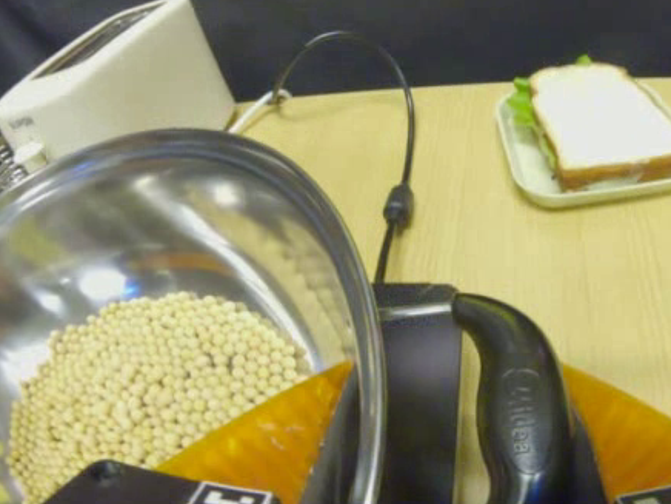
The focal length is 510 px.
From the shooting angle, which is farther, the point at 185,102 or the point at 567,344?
the point at 185,102

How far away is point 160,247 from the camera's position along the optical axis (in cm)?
24.8

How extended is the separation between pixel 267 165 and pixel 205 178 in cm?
4.6

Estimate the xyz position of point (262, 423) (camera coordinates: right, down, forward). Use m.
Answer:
(-0.019, 0.047, 0.115)

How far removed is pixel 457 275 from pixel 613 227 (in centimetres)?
11.5

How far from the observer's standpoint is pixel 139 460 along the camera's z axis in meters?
0.18

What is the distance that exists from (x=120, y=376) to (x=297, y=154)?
0.30 meters

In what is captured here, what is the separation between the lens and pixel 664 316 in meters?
0.24

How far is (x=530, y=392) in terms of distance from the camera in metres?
0.10

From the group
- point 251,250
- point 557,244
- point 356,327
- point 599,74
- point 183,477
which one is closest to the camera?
point 183,477

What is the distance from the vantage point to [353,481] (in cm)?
10.1

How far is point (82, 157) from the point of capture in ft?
0.78

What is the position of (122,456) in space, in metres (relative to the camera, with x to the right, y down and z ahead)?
(-0.095, 0.101, 0.182)

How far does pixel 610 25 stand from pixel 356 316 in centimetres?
55.8

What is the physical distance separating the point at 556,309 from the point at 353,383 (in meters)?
0.19

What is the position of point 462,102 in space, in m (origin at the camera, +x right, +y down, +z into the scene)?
(0.119, -0.162, 0.443)

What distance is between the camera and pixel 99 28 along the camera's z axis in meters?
0.41

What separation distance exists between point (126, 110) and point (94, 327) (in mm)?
203

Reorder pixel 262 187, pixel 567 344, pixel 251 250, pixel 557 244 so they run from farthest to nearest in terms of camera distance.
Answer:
pixel 557 244, pixel 567 344, pixel 251 250, pixel 262 187

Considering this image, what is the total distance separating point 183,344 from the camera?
0.22m

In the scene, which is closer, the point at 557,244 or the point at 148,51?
the point at 557,244

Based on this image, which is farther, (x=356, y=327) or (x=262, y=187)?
(x=262, y=187)

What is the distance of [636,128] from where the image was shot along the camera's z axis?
12.15 inches
